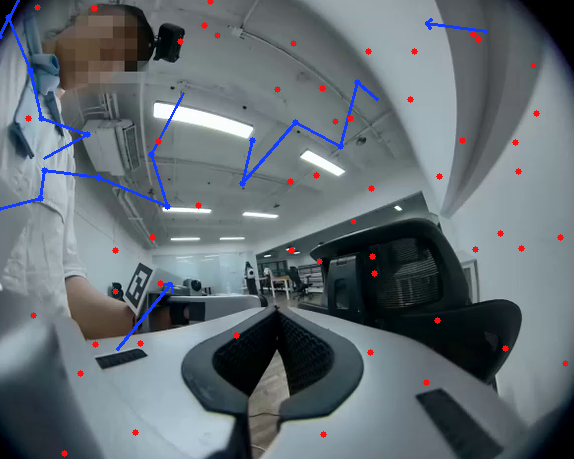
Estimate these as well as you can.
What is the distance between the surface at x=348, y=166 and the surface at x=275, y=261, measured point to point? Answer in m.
4.12m
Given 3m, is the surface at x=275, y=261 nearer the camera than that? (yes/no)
no
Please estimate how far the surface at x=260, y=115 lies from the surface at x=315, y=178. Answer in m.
2.50m
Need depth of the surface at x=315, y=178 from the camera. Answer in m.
4.32m
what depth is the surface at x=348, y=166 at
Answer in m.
3.82m
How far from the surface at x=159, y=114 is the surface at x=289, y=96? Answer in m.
1.98m
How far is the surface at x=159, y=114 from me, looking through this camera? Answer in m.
1.18m
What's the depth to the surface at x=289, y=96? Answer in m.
2.01m
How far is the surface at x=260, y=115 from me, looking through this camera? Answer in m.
2.25m
